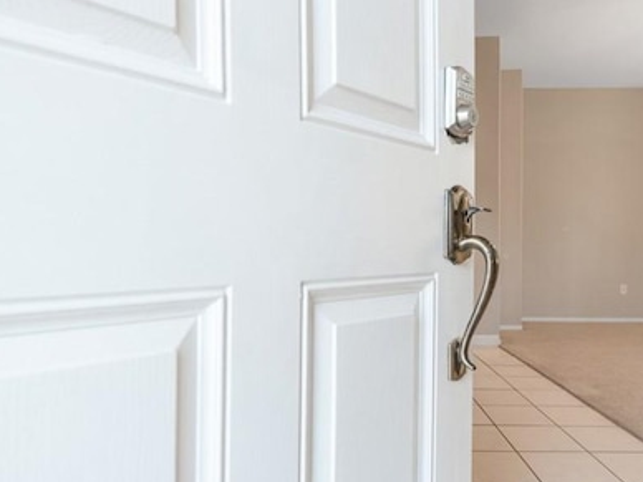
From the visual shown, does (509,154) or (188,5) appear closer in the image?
(188,5)

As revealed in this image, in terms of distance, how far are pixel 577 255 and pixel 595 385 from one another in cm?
343

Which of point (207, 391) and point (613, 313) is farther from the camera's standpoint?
point (613, 313)

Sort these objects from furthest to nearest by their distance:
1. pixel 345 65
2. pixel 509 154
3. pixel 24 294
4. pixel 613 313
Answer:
pixel 613 313
pixel 509 154
pixel 345 65
pixel 24 294

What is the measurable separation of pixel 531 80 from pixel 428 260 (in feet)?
20.1

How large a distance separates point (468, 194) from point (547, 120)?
6322 millimetres

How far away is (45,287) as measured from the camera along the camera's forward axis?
1.09 feet

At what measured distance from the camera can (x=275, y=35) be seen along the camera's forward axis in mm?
465

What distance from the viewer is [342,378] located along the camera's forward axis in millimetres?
528

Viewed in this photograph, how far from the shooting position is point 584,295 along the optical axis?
6.35 metres

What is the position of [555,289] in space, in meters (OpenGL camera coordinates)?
(2.79, -0.57, -6.37)

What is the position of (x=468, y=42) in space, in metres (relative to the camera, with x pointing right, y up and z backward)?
(0.20, 0.27, -0.74)

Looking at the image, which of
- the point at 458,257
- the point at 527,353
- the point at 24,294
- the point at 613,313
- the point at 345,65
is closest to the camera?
the point at 24,294

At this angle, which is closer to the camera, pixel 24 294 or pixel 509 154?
pixel 24 294

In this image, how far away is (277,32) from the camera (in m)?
0.47

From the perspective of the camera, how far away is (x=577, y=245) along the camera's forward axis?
20.9 feet

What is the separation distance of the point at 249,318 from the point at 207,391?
64 millimetres

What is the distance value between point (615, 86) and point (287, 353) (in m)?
6.96

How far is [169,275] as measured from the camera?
1.29 ft

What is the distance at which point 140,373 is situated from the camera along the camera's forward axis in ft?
1.25

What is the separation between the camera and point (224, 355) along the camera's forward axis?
0.43m

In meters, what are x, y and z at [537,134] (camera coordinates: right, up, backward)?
(2.57, 1.25, -6.37)

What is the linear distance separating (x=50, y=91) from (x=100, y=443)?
0.74 feet
